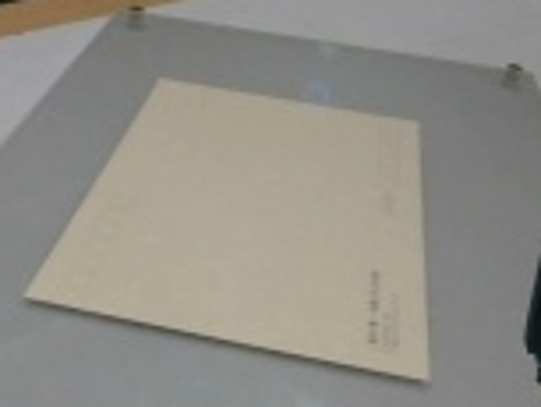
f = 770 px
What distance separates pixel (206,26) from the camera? 484 mm.
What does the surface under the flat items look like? It is a smooth grey surface that looks like a panel with small metal fittings at its far corners.
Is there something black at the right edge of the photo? Yes, part of a black object shows at the right edge.
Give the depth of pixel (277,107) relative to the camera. 397 mm.
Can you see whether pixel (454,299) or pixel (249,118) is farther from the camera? Pixel (249,118).
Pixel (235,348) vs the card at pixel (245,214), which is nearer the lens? Pixel (235,348).
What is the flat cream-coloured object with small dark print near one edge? It looks like a piece of card or an envelope.
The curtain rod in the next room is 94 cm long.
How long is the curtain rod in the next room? The curtain rod in the next room is 94 cm long.
